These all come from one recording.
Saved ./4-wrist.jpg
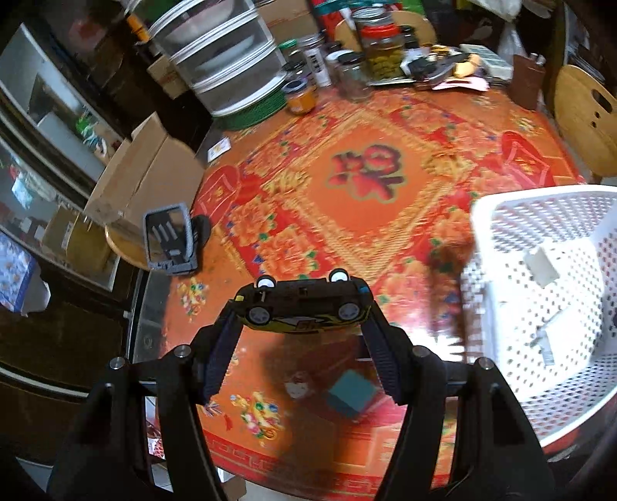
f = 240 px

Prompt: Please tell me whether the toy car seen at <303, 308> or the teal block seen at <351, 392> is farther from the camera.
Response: teal block

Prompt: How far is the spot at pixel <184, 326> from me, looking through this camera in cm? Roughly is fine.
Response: 37

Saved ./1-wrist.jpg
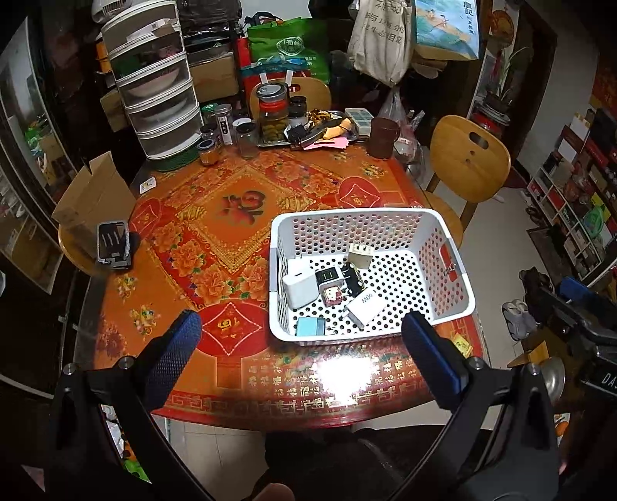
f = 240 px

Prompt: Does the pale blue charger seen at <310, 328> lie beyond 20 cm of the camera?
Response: Yes

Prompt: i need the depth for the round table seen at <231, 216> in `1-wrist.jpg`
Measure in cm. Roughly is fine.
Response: 59

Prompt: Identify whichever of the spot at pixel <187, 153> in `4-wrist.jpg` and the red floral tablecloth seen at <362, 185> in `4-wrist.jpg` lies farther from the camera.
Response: spot at pixel <187, 153> in `4-wrist.jpg`

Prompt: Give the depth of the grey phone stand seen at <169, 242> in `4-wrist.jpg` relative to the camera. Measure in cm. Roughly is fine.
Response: 39

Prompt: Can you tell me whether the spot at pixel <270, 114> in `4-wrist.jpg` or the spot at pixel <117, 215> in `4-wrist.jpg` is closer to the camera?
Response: spot at pixel <117, 215> in `4-wrist.jpg`

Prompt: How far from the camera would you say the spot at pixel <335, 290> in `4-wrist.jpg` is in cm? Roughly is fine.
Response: 10

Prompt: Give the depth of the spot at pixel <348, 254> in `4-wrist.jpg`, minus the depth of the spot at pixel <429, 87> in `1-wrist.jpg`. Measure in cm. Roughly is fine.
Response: -62

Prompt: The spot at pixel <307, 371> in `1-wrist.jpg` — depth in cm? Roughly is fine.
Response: 37

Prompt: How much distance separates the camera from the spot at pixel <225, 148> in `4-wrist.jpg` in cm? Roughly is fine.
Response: 56

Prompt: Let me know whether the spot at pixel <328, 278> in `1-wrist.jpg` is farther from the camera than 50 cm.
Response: No

